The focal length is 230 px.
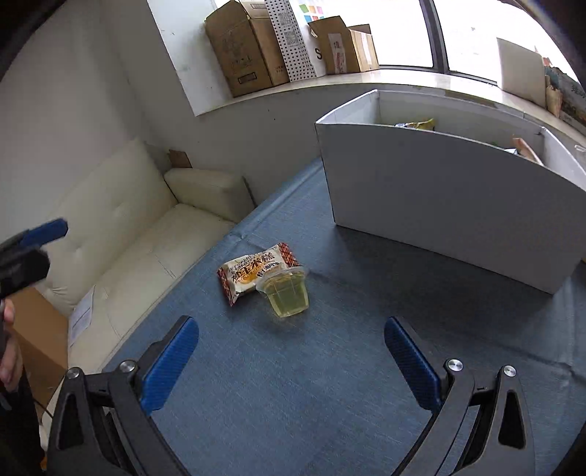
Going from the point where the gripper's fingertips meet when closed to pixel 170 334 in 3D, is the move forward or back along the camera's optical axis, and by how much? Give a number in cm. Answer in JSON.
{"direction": "back", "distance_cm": 4.2}

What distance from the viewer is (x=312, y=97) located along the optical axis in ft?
1.23

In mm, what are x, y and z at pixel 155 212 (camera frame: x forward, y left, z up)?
(1031, 710, 216)

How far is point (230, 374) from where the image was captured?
6.55 inches

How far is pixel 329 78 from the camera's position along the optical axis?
467 mm

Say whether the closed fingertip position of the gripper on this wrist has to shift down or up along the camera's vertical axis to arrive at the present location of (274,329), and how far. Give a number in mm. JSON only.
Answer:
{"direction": "down", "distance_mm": 29}

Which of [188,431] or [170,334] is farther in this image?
[188,431]

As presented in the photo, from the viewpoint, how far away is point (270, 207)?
0.32m

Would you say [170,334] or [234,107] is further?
[234,107]

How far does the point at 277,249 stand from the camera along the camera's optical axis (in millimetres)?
240

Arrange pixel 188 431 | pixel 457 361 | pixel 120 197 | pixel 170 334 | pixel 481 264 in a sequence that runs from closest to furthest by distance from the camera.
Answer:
pixel 457 361 < pixel 170 334 < pixel 188 431 < pixel 481 264 < pixel 120 197

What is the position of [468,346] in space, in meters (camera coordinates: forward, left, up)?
(0.122, -0.140, -0.073)

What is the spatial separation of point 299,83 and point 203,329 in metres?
0.62

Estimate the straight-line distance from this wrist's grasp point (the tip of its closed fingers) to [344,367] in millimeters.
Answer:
65

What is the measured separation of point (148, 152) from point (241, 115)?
73.7 centimetres

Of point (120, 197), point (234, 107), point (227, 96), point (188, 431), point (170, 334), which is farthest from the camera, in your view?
point (120, 197)

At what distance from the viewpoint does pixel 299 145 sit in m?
0.49

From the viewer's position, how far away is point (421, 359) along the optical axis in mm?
69

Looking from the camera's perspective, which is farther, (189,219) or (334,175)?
(189,219)

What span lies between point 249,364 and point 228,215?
0.70 m

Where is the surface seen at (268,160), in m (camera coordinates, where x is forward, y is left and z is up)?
(0.605, 0.059, 0.268)

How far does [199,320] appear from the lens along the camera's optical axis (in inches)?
8.40

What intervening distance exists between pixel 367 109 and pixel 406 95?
77 mm

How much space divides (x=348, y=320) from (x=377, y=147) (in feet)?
0.47

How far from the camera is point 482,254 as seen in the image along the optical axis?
0.493 ft

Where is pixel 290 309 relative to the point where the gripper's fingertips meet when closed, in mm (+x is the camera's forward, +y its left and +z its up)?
(55, -1, -10)

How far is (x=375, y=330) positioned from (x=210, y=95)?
89.2 cm
